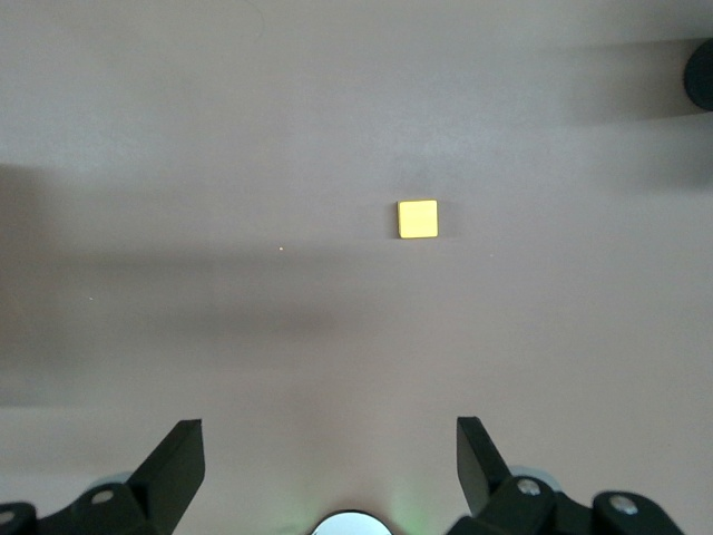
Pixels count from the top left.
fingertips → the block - 449 mm.
